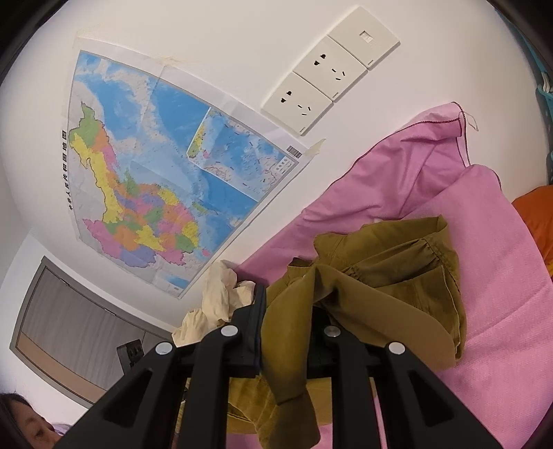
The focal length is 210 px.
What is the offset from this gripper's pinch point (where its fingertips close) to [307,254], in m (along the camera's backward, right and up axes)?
(-0.391, 0.072, -0.009)

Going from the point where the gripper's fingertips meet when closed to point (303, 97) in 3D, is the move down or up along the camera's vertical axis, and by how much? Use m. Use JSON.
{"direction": "up", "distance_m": 0.264}

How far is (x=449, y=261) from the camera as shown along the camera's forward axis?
185mm

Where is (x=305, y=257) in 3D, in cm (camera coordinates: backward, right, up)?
(-52.7, 6.9, -5.3)

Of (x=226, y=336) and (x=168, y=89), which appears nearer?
(x=226, y=336)

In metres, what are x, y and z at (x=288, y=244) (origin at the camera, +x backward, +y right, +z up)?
(-0.530, 0.027, -0.020)

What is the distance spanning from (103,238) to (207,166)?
0.67 meters

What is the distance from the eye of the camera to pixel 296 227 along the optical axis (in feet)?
1.62

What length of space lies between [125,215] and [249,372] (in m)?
0.70

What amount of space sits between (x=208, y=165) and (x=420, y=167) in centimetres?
41.5

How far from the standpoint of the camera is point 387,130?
1.026ft

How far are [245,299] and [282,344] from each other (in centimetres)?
49.6

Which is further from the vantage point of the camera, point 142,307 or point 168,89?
point 142,307

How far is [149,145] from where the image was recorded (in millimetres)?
380

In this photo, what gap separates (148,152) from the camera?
0.39 meters

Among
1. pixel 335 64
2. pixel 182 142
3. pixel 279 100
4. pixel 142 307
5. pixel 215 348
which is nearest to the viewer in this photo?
pixel 215 348

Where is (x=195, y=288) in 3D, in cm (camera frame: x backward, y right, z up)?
(-85.6, -35.0, -22.6)

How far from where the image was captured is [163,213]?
53.5 centimetres

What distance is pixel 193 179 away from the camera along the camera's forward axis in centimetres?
44.3

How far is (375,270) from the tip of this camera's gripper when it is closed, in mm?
184

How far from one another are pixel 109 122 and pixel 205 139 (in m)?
0.26

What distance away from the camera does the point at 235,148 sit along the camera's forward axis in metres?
0.38

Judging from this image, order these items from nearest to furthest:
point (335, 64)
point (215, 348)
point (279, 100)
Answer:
point (215, 348)
point (335, 64)
point (279, 100)

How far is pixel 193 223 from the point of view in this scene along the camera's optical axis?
0.55 meters

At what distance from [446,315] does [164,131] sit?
542 millimetres

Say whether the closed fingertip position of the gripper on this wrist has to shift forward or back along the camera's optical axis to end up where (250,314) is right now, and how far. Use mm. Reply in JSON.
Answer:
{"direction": "back", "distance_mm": 35}

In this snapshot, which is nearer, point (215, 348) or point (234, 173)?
point (215, 348)
